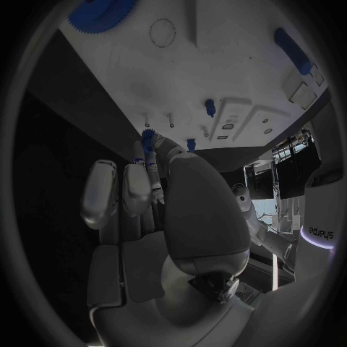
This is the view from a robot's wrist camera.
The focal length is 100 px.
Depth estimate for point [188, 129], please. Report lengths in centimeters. 19.3 centimeters.
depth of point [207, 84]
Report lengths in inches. 4.0 inches.
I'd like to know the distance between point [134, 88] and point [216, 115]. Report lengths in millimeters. 135 millimeters.
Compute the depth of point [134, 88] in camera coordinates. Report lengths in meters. 0.100 meters.
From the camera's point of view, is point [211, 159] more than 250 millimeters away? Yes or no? Yes.
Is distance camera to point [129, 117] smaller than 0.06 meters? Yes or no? No.
